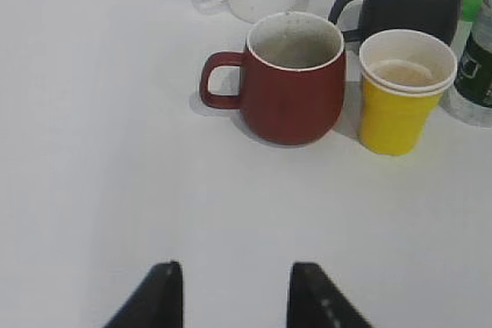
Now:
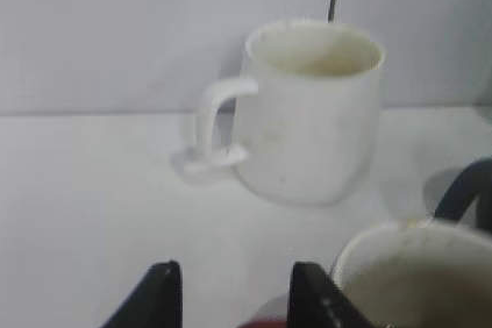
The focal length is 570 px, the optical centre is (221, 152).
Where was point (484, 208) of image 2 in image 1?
[359, 19]
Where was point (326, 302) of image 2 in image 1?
on the gripper
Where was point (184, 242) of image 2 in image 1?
[196, 42]
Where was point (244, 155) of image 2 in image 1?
out of view
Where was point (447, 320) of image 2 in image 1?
[311, 60]
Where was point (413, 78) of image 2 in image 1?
out of view
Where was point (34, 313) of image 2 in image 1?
[121, 70]
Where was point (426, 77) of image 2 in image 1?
out of view
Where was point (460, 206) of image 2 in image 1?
[336, 14]
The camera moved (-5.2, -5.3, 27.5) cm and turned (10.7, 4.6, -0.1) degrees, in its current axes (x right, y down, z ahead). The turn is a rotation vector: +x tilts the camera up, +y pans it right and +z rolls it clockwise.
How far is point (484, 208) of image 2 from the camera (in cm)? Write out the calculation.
In image 1: (359, 19)
Lens distortion: small
Corrected for the turn = (359, 19) rotated by (-10.7, -4.6, 0.1) degrees = (309, 129)
Disparity in x = 309 - 484 = -175 px
Pixels from centre = 309 - 221 = 88 px
Depth = (focal length · move right - pixels from centre · move ahead) / disparity = (570 · (-5.2) - 88 · 27.5) / (-175) = (-2964 - 2420) / (-175) = -5384 / (-175) = 30.8 cm
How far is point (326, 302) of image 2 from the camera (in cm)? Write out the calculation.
In image 1: it moves with the camera, so can't triangulate
Estimated depth ≈ 9.7 cm
